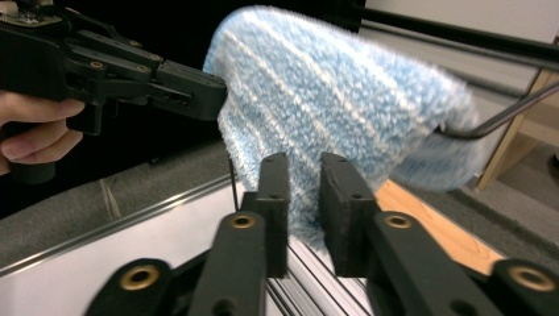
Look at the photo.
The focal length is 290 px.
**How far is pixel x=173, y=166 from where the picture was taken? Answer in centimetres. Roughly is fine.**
158 cm

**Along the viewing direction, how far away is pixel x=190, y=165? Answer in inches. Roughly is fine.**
62 in

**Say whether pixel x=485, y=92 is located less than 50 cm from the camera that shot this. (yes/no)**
no

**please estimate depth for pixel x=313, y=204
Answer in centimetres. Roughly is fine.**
11 cm

